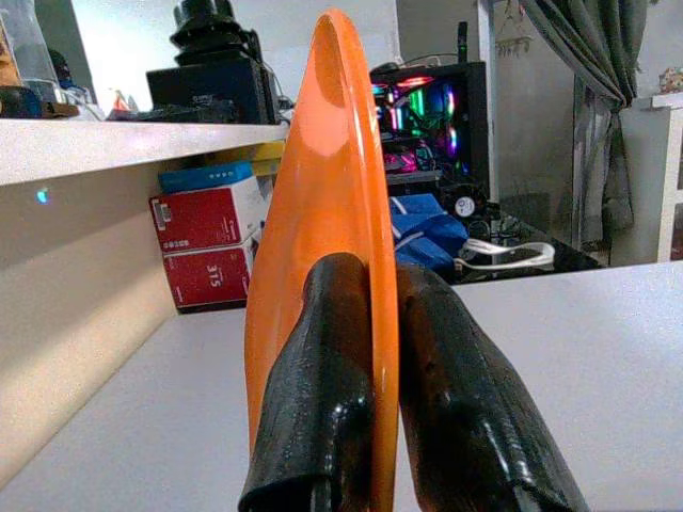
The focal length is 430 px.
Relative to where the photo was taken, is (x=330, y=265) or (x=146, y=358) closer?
(x=330, y=265)

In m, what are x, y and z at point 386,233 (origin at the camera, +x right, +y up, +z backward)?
(0.008, 0.004, -0.075)

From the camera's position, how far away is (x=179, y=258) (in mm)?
782

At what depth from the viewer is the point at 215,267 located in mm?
782

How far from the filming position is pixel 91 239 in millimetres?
598

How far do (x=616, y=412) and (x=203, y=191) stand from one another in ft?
2.177

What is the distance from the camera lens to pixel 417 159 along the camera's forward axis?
1257 mm

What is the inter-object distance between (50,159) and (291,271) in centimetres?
20.4

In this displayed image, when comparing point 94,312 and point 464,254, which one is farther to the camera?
point 464,254

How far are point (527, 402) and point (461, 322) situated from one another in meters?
0.015

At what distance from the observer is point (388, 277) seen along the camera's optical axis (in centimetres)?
7.2

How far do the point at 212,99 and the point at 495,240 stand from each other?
674 millimetres

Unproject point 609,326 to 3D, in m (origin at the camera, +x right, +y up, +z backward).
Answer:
(0.332, -0.089, -0.532)

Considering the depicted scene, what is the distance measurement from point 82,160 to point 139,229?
44.0 cm

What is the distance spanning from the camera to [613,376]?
441mm

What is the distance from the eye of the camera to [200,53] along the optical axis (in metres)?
0.920

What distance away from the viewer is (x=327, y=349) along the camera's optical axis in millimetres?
64

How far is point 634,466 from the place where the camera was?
33.3 centimetres

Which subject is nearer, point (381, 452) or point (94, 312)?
point (381, 452)

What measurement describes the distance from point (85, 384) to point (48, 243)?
182 mm

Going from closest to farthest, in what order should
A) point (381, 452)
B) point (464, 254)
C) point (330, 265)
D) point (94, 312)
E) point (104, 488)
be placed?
1. point (381, 452)
2. point (330, 265)
3. point (104, 488)
4. point (94, 312)
5. point (464, 254)

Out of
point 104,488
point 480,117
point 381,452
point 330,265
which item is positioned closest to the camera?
point 381,452

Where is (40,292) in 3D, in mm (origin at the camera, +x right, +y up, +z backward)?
(-346, -44, -494)
